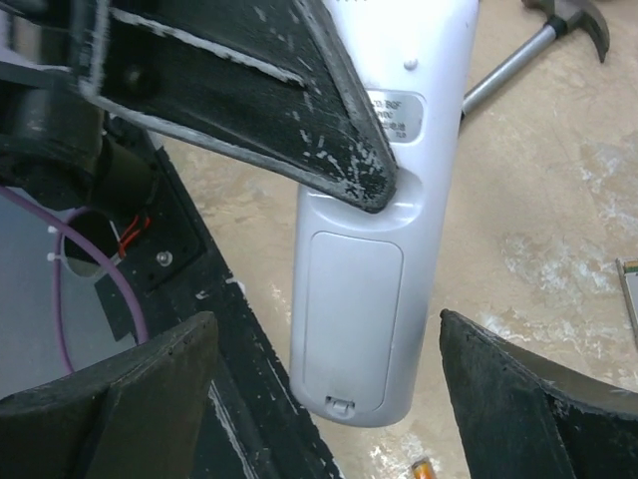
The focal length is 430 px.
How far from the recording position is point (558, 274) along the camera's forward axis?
0.900 feet

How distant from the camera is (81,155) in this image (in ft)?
1.02

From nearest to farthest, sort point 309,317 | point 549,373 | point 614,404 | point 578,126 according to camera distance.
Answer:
point 614,404
point 549,373
point 309,317
point 578,126

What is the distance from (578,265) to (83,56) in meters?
0.28

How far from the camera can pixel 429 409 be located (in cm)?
28.1

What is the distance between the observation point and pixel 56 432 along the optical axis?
0.203 feet

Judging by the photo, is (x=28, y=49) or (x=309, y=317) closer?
(x=28, y=49)

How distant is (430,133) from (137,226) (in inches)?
14.08

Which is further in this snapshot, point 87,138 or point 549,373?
point 87,138

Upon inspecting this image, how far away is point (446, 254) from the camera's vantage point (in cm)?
30.4

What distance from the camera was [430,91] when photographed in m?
0.10

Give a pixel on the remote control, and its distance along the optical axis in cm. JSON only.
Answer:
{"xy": [421, 60], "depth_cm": 10.3}

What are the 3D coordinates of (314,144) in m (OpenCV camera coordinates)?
(-0.001, -0.024, 0.110)

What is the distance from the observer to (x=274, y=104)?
0.11m

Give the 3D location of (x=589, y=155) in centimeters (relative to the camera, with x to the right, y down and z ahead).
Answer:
(18.4, -5.7, 28.7)

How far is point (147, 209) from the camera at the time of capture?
15.94 inches

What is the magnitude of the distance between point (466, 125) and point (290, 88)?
0.25 metres
